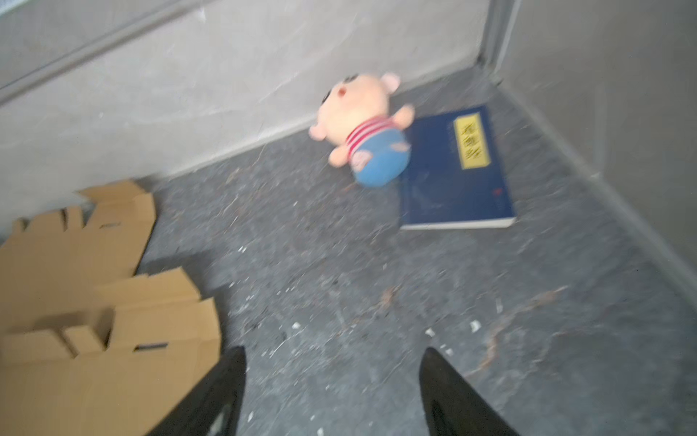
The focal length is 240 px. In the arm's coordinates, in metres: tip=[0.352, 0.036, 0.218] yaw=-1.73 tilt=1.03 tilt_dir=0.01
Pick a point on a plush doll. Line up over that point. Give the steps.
Plush doll: at (357, 124)
Going straight down, the gripper lands at: (383, 369)
Offset right in the picture: about 0.002 m
Offset up in the picture: about 0.278 m
Picture right, in the arm's axes = (cos(yaw), sin(yaw)) = (cos(-1.73), sin(-1.73)) = (-0.159, -0.987)
Picture up, in the arm's axes = (-sin(yaw), cos(yaw)) = (0.987, -0.159)
Move = offset right * picture right + offset up * picture up = 0.002 * (-0.159, -0.987) + 0.278 * (0.987, -0.159) = (0.274, -0.046) m
Target = tip + move = (0.352, 0.036) + (0.274, -0.046) = (0.626, -0.010) m
Distance to move = sqrt(0.274^2 + (-0.046)^2) = 0.278 m
Lined up before moving (within 0.02 m)? 0.278 >= 0.02, so no
